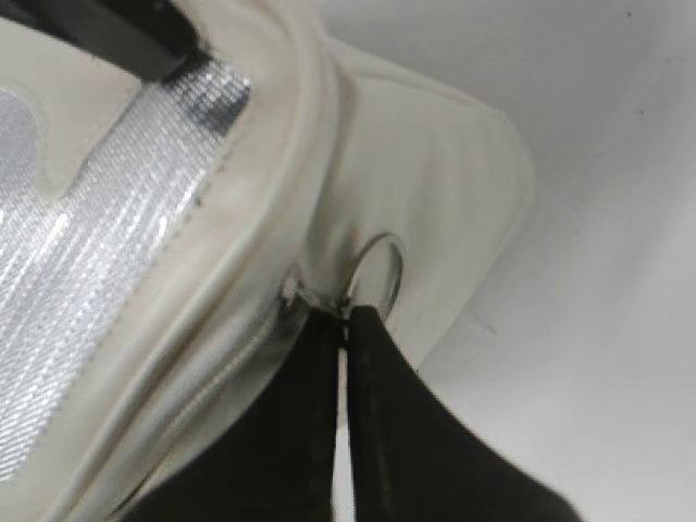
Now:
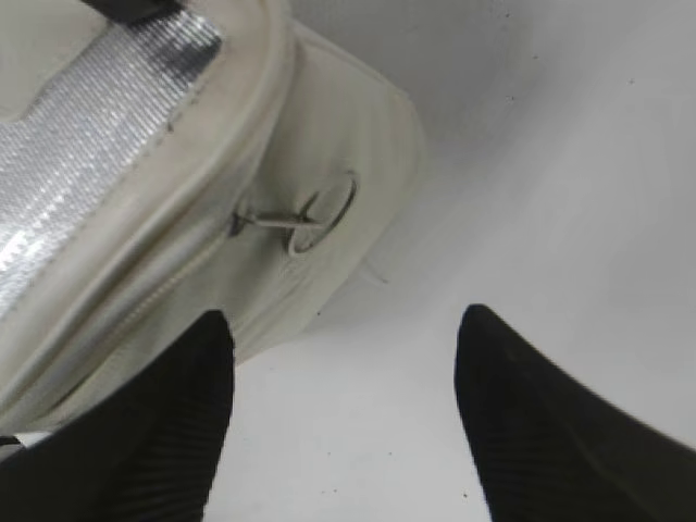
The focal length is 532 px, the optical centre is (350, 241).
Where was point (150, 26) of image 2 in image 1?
[181, 82]
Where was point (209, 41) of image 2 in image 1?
[239, 94]
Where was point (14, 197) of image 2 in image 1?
[60, 284]
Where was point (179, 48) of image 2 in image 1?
[209, 104]
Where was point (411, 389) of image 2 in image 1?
[534, 458]
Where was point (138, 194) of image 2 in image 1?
[169, 281]
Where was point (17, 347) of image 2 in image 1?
[62, 455]
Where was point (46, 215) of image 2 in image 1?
[87, 305]
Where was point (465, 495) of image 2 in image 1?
out of view
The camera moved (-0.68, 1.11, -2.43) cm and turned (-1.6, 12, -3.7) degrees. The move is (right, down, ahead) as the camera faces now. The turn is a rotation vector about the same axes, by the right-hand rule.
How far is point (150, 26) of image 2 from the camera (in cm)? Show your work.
Match in image 1: (181, 82)
Lens distortion: small
Corrected for the turn = (181, 82) rotated by (1.6, -12, 3.7) degrees = (58, 34)
Shift in x = 58 - 150 = -92 px
Pixels from centre = 58 - 350 = -292 px
Depth = (focal length * move right - pixels from centre * move ahead) / shift = (532 * (-0.68) - (-292) * (-2.43)) / (-92) = (-361.76 - 709.56) / (-92) = -1071.32 / (-92) = 11.6 cm
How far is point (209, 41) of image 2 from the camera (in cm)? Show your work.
Match in image 1: (239, 94)
Lens distortion: small
Corrected for the turn = (239, 94) rotated by (1.6, -12, 3.7) degrees = (125, 56)
Shift in x = 125 - 209 = -84 px
Pixels from centre = 125 - 350 = -225 px
Depth = (focal length * move right - pixels from centre * move ahead) / shift = (532 * (-0.68) - (-225) * (-2.43)) / (-84) = (-361.76 - 546.75) / (-84) = -908.51 / (-84) = 10.8 cm
